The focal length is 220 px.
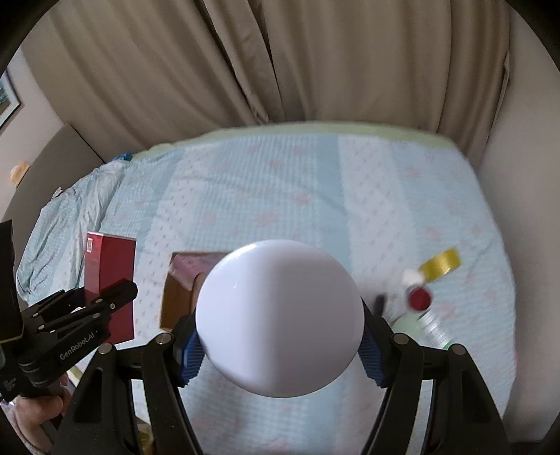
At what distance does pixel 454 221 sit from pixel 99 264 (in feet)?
2.170

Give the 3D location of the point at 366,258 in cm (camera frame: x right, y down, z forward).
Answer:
(18.1, 6.2, 42.2)

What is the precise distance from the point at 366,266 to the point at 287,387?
385 millimetres

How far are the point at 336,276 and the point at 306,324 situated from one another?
2.4 cm

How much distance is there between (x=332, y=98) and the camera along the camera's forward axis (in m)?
0.648

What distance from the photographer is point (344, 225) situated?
47.0 cm

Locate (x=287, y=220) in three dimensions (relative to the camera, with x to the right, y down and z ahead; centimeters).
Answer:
(1.7, -1.6, 50.1)

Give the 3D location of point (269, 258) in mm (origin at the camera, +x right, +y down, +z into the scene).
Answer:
(-5, 13, 90)

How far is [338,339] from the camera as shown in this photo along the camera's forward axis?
0.077 m

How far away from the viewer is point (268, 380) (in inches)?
2.81

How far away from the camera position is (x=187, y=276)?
0.430 metres

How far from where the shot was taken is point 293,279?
86 millimetres

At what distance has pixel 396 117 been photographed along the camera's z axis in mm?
632

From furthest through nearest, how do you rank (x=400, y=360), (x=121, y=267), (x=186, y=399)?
(x=186, y=399) > (x=121, y=267) > (x=400, y=360)

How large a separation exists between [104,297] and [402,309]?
464 mm

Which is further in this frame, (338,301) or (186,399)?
(186,399)

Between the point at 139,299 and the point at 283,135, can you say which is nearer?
the point at 139,299

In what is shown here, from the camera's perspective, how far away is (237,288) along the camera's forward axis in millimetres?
84

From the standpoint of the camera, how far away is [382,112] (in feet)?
2.074

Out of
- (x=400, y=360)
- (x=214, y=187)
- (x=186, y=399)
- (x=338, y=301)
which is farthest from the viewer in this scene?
(x=214, y=187)

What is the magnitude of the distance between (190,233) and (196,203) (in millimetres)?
96

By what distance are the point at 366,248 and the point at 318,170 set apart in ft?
0.816

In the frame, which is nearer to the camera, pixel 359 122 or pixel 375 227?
pixel 375 227
